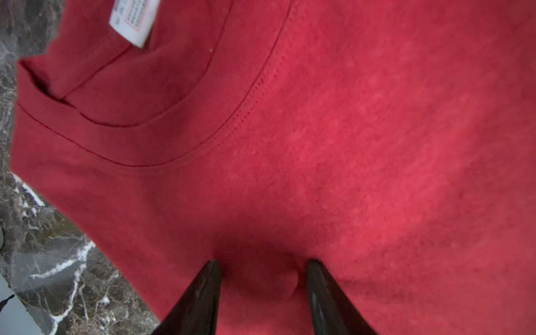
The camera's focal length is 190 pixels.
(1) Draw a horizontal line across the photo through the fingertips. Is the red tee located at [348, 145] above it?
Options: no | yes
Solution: yes
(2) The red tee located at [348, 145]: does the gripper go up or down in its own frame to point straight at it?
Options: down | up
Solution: up
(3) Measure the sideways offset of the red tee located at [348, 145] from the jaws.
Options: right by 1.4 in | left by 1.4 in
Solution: right by 1.4 in
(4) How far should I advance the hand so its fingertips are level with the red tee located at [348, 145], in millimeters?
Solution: 12 mm
